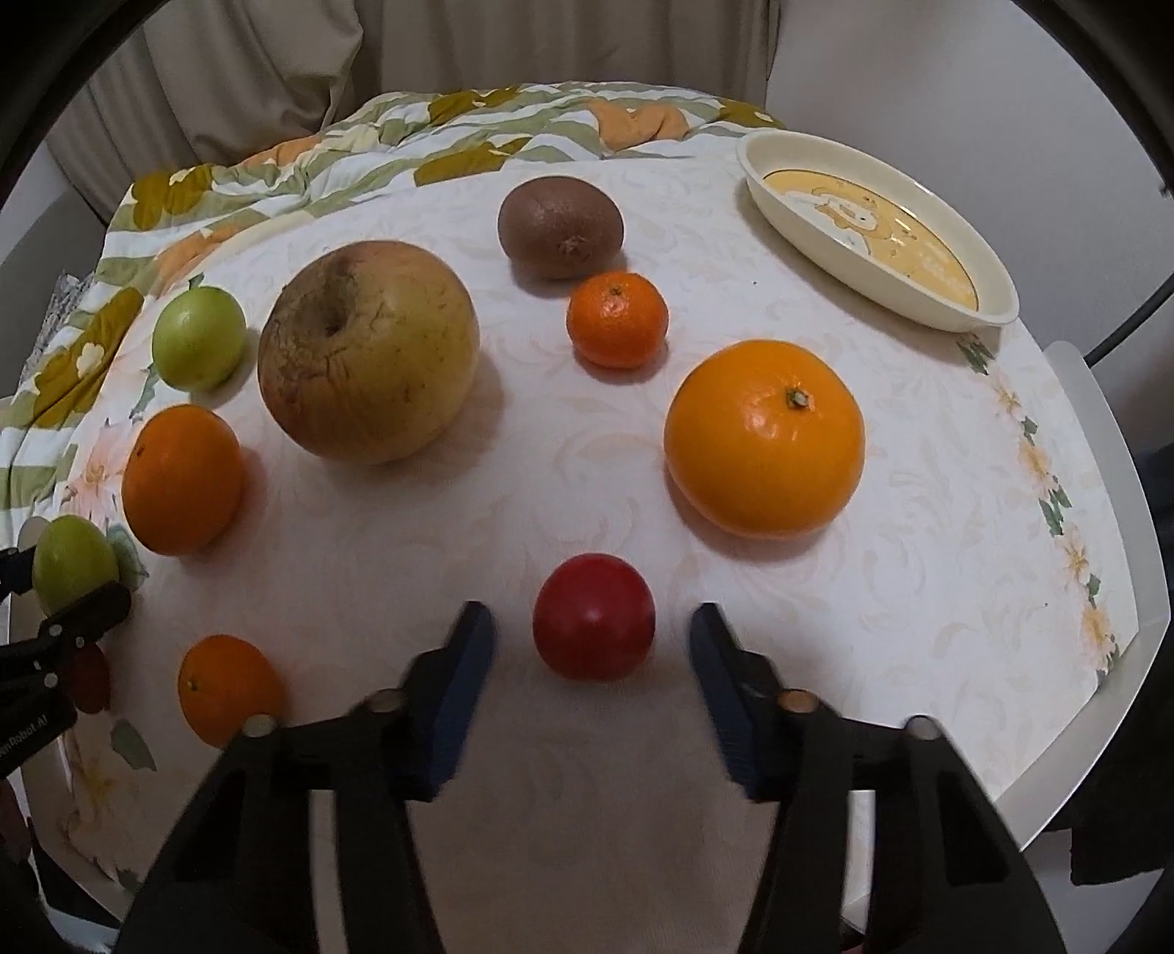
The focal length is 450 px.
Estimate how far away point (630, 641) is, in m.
0.10
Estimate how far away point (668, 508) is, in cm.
14.0
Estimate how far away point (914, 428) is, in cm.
15.5
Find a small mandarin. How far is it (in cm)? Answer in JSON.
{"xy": [617, 320], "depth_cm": 13.9}
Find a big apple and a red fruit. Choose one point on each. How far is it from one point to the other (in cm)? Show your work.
Big apple: at (369, 353), depth ≈ 9.9 cm
Red fruit: at (593, 626), depth ≈ 10.1 cm
Offset across the image ≈ 8.6 cm
Depth offset = 10.1 - 9.9 = 0.2 cm
Total distance = sqrt(offset across the image^2 + depth offset^2) = sqrt(8.6^2 + 0.2^2) = 8.6 cm
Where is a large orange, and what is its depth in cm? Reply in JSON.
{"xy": [764, 439], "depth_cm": 10.0}
